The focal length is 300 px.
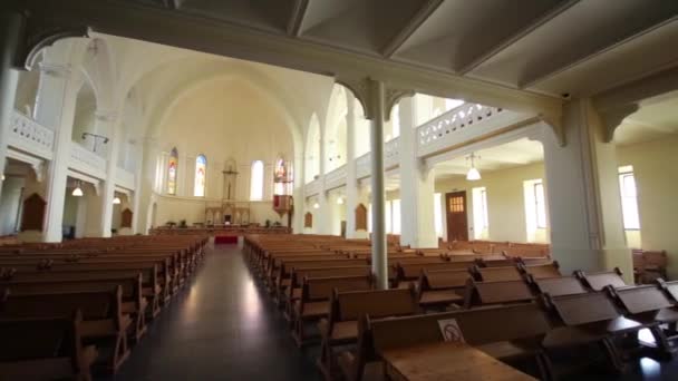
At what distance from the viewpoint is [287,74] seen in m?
16.9

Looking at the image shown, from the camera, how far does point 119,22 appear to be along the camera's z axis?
2.96 metres

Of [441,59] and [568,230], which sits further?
[568,230]

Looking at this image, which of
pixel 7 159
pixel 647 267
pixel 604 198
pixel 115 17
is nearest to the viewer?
pixel 115 17

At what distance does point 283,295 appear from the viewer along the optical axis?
484 cm

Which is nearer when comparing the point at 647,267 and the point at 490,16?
the point at 490,16

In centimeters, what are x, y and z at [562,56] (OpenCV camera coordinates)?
(281, -169, 377)

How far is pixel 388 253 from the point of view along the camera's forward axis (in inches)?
222

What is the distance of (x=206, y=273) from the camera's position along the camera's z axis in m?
7.60

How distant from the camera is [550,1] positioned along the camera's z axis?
290 centimetres

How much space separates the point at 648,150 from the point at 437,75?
6.40 metres

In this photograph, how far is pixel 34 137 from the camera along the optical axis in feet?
24.7

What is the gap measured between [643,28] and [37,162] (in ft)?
39.5

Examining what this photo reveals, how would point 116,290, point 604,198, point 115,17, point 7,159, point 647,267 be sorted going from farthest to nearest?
1. point 7,159
2. point 647,267
3. point 604,198
4. point 115,17
5. point 116,290

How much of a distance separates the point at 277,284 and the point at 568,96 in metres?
5.59

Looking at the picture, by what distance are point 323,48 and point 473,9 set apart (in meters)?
1.66

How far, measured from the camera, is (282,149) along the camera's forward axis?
79.8 feet

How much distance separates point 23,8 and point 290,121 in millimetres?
16847

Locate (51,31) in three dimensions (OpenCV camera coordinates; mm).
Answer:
(-2688, -1488, 2803)

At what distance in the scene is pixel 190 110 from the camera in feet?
71.4

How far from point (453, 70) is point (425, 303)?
3.08 metres

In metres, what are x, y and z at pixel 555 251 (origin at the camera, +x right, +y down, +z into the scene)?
(3.70, 1.04, 5.11)

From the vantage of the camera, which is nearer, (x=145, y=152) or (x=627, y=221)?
(x=627, y=221)
